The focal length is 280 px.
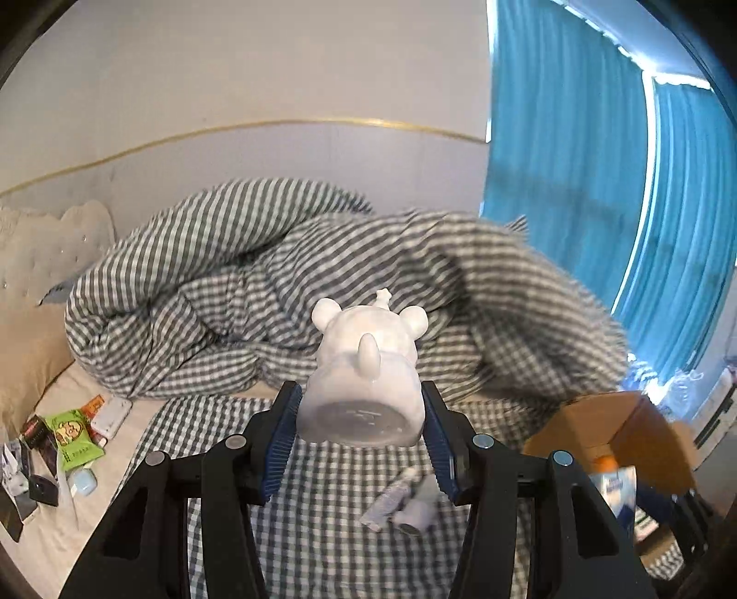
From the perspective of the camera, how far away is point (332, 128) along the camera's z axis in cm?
102.1

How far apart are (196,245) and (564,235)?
185.7 cm

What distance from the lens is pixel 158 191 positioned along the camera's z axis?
106.5 cm

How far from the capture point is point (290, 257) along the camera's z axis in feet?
1.508

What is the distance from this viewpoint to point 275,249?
50.3cm

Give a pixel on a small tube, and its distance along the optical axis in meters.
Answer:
(392,498), 0.350 meters

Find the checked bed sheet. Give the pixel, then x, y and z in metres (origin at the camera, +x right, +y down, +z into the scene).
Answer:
(323, 498), at (-0.051, 0.266, 0.352)

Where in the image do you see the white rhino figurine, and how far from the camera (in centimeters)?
[364, 392], 8.5 centimeters

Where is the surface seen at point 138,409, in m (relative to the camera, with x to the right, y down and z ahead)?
(-0.458, 0.196, 0.439)

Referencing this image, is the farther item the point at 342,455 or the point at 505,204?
the point at 505,204

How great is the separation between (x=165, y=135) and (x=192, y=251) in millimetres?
1155

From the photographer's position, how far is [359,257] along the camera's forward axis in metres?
0.409

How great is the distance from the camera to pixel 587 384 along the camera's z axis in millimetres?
332

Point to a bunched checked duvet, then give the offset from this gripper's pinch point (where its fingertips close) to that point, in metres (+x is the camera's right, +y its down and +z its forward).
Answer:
(277,285), offset (-0.132, -0.083, 0.320)

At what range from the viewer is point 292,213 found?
19.00 inches

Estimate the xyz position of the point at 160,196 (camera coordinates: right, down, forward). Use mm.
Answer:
(-987, -598, 1078)

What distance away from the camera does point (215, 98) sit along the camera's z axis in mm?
878

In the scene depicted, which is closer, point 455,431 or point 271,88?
point 455,431

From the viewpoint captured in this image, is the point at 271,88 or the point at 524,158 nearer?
the point at 271,88

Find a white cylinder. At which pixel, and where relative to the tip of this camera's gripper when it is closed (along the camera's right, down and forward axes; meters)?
[419,514], offset (0.082, 0.230, 0.175)

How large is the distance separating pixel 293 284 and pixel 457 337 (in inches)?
11.84

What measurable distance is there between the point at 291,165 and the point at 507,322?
1.085 metres
